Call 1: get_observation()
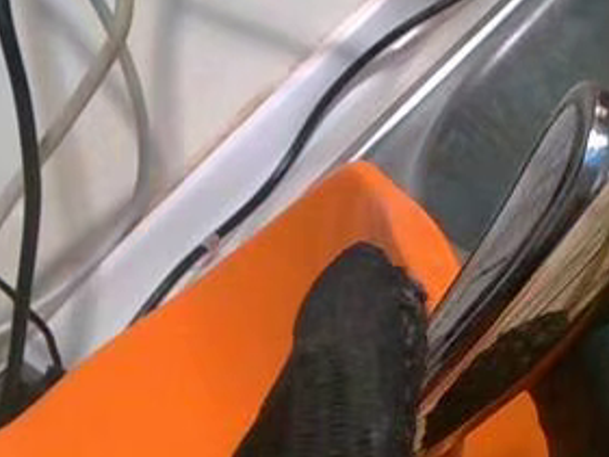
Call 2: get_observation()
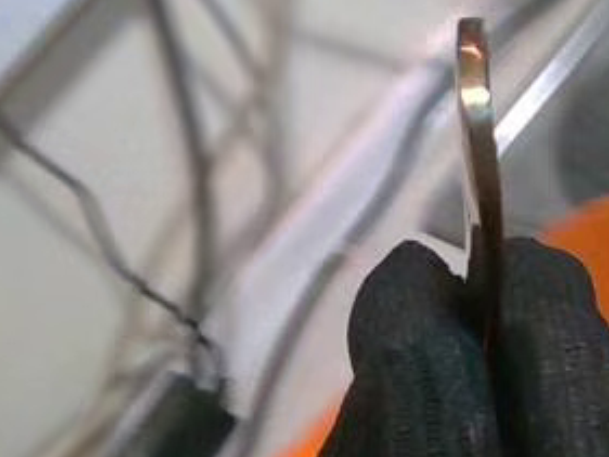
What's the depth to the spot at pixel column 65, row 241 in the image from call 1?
19.1 in.

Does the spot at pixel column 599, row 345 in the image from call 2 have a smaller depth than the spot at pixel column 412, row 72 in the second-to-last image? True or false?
True.

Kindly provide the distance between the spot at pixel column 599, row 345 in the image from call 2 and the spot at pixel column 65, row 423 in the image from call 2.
18.8 in.

